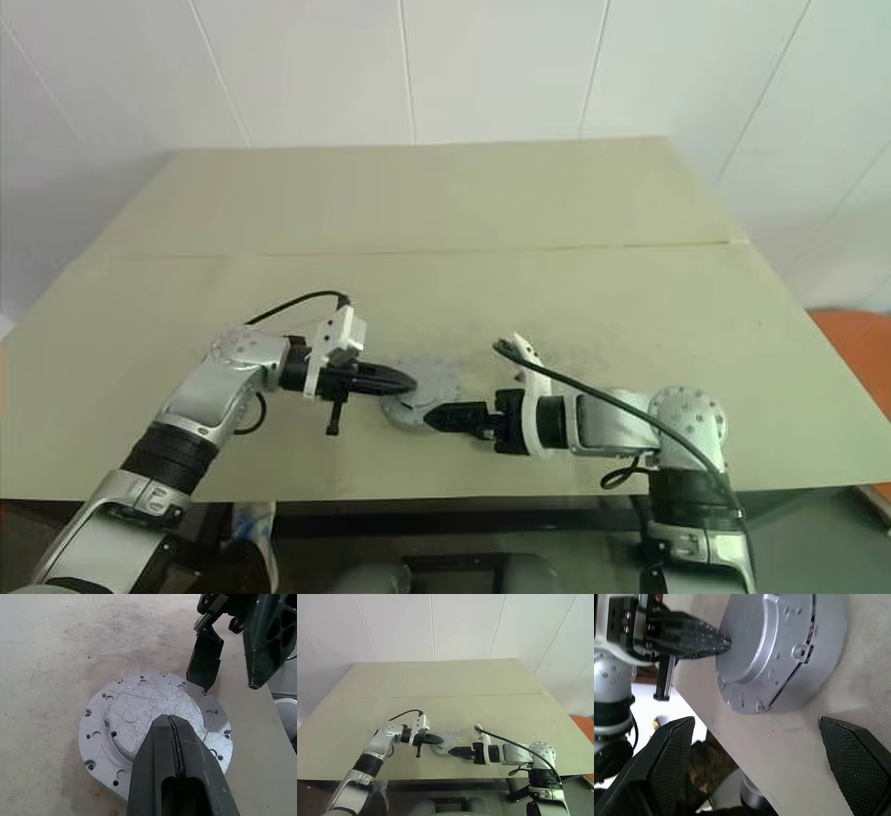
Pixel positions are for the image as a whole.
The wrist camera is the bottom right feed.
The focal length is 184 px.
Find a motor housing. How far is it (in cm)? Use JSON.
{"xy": [816, 664], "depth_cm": 9.3}
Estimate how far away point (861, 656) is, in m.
0.09
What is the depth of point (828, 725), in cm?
8.8
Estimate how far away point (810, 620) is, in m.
0.09
